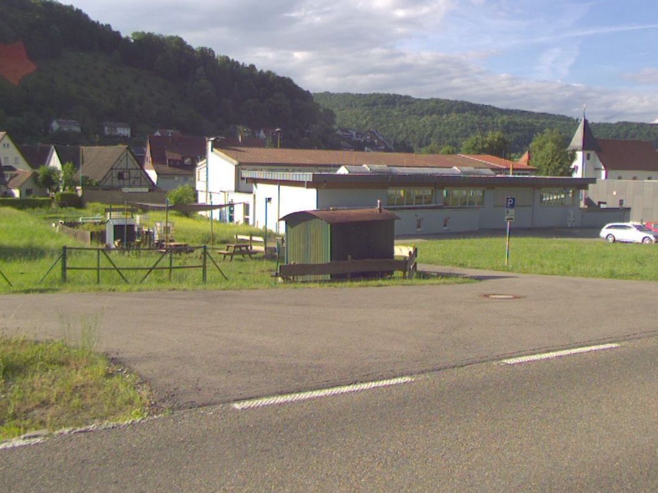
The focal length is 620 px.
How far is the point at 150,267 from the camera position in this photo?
702 inches

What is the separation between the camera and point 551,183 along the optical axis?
62.3 metres

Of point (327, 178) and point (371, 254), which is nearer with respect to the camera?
point (371, 254)

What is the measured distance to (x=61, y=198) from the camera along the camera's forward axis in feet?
245

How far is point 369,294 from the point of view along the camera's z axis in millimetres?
11780

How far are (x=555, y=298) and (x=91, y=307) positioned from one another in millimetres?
7905

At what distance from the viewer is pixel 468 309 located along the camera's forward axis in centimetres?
942

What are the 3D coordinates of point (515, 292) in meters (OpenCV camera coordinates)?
(3.55, 0.82, 12.13)

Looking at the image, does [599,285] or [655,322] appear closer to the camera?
[655,322]

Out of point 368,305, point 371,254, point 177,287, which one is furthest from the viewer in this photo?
point 371,254

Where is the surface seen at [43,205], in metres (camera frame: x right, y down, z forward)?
(-31.23, -4.23, 65.68)

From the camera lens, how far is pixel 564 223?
6074 cm

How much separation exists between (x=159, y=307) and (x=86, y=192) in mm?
73295

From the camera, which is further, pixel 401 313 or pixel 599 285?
pixel 599 285

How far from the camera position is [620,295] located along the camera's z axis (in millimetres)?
11313

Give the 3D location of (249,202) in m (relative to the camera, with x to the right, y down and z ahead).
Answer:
(-7.77, -4.21, 59.84)

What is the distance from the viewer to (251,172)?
2339 inches

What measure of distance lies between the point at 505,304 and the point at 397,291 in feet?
8.31

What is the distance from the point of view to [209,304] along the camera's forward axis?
10002mm

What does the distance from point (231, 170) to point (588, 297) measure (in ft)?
182

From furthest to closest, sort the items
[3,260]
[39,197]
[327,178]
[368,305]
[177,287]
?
[39,197]
[327,178]
[3,260]
[177,287]
[368,305]

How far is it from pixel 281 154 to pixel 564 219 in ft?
98.7

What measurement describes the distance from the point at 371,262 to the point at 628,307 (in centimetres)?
867
